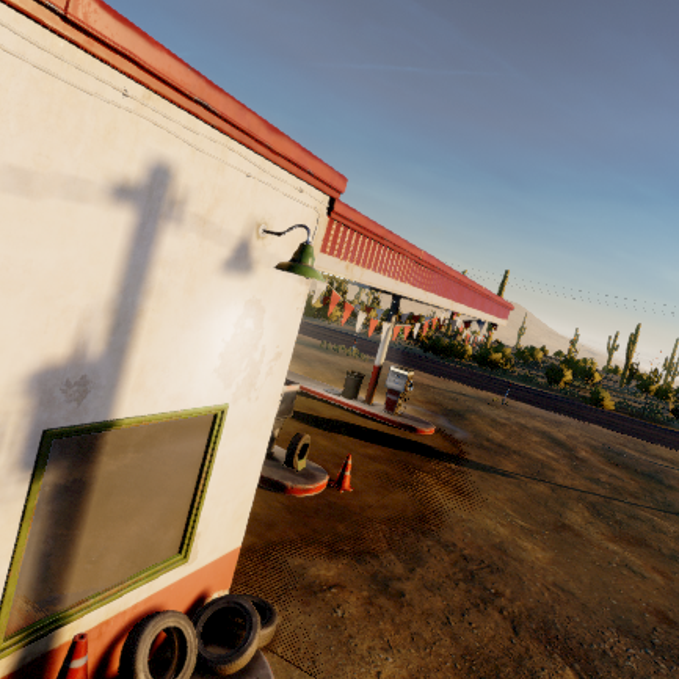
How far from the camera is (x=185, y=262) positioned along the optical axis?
157 inches

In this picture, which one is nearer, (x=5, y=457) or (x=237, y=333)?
(x=5, y=457)

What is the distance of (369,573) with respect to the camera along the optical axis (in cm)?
742

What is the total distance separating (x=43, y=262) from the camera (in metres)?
3.09

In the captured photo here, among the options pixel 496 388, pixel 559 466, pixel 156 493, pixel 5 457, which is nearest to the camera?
pixel 5 457

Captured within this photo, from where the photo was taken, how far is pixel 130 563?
180 inches

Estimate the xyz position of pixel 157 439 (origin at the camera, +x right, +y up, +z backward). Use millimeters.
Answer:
(-1476, -821, -4387)

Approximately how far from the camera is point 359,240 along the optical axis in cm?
633

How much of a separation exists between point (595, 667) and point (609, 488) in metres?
9.46

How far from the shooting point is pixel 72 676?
3.73 metres

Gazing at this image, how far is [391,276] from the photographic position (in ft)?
24.6

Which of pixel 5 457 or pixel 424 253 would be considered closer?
pixel 5 457

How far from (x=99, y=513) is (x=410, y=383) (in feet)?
43.5

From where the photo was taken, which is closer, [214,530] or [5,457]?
[5,457]

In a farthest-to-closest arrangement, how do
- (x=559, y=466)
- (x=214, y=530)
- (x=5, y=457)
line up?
(x=559, y=466)
(x=214, y=530)
(x=5, y=457)

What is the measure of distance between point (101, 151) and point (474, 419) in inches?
702

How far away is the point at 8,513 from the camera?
340 cm

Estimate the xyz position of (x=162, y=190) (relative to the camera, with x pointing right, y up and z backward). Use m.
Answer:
(-1.22, 1.05, -3.62)

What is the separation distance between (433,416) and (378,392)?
2.57m

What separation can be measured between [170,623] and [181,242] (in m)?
3.42

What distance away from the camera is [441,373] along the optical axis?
2823cm

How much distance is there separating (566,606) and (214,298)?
7.23 metres

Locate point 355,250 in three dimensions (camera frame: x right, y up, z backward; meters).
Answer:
(0.23, 1.14, -6.29)
